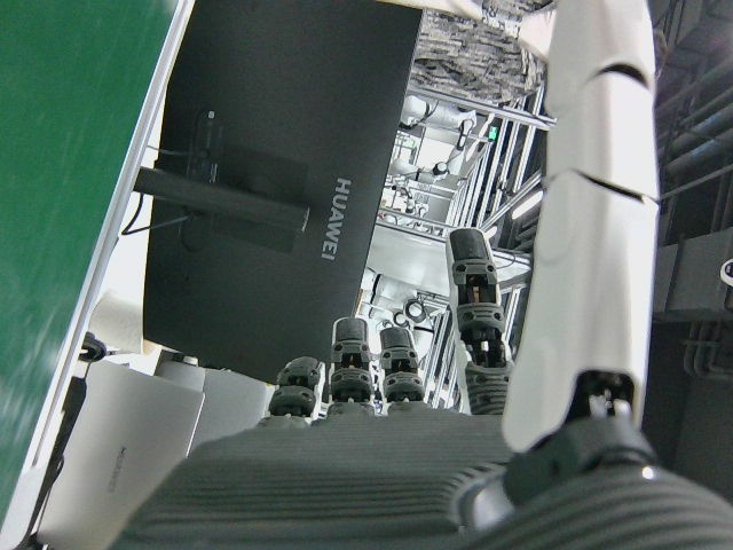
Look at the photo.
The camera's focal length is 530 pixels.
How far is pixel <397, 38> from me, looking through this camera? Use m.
~0.652 metres

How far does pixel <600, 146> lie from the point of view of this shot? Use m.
~0.077 metres

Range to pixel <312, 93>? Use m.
~0.673 metres

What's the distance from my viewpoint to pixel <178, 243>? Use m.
~0.730 metres

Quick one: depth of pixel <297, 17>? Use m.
~0.653 metres

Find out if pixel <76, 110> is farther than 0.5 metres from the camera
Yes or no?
no

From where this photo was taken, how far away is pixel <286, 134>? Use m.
~0.682 metres

